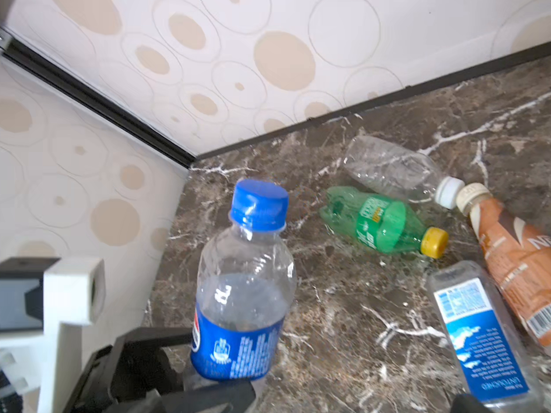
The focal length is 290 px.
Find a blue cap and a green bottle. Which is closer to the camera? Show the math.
Blue cap: pixel (261, 199), depth ≈ 15.0 cm
Green bottle: pixel (372, 218), depth ≈ 33.7 cm
Depths: 15.0 < 33.7
Answer: blue cap
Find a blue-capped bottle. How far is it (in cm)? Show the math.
Pixel: (246, 267)
Edges: (238, 378), (256, 180)
Size in pixels = sqrt((256 - 238)^2 + (378 - 180)^2) = 199 px
Actual size ≈ 11.2 cm
Distance = focal length * actual size / size in pixels = 290 * 11.2 / 199 = 16.3 cm
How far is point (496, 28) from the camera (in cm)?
37.1
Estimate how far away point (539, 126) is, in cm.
32.4
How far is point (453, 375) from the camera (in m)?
0.298
